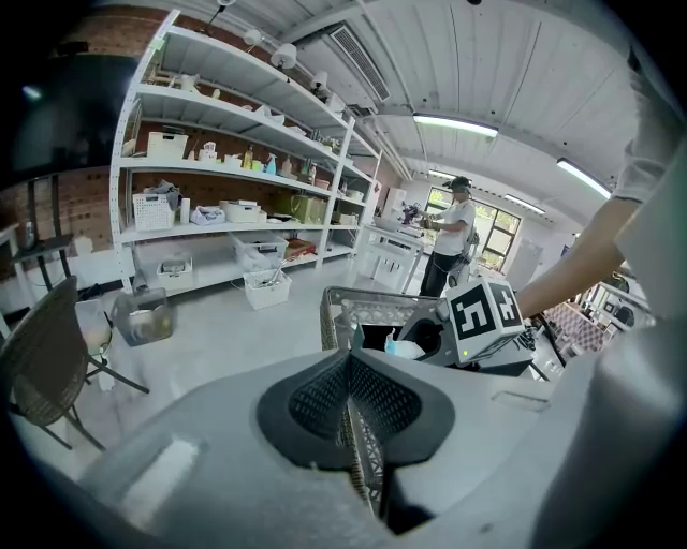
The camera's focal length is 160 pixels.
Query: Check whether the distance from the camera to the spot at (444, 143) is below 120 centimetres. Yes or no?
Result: no
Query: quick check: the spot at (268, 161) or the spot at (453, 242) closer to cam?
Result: the spot at (268, 161)
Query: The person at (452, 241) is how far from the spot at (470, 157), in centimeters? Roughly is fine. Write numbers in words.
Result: two hundred ninety-nine centimetres
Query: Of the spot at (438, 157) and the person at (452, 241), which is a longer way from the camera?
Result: the spot at (438, 157)
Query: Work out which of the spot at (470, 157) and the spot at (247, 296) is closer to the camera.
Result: the spot at (247, 296)
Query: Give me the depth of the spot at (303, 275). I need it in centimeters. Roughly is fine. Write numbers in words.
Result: one hundred ninety-eight centimetres
